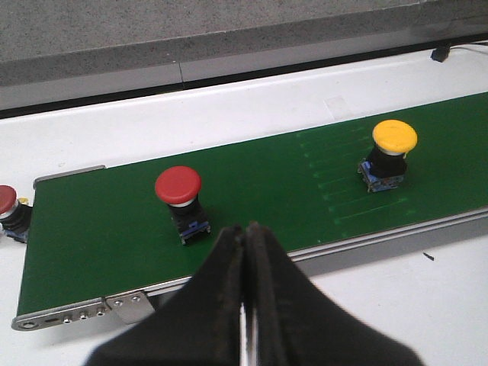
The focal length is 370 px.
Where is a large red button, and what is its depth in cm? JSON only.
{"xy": [178, 183], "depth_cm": 31.0}
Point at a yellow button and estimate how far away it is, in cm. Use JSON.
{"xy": [393, 135], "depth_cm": 33.2}
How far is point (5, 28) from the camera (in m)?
0.554
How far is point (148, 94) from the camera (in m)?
0.598
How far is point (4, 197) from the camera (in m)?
0.395
